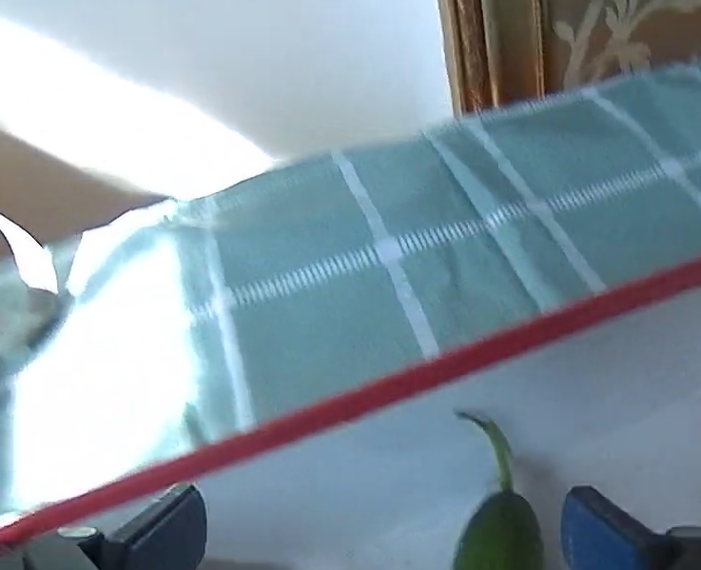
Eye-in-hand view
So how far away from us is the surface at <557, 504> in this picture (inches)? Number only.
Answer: 10.1
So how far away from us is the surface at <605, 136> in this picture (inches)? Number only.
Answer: 16.4
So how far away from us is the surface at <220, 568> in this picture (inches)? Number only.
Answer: 9.6
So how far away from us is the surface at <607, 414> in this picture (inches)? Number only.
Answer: 10.2
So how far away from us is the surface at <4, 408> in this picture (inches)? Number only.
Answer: 13.8
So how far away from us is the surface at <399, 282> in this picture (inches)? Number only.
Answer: 14.2
